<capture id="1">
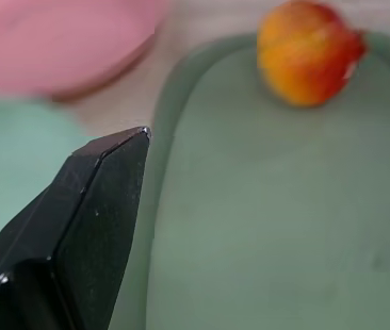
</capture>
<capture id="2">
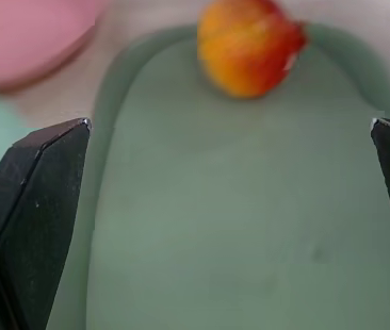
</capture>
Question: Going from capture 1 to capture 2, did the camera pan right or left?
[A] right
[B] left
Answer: A

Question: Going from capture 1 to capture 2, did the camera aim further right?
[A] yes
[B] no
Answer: A

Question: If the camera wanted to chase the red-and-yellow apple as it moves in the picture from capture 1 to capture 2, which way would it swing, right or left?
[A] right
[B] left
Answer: B

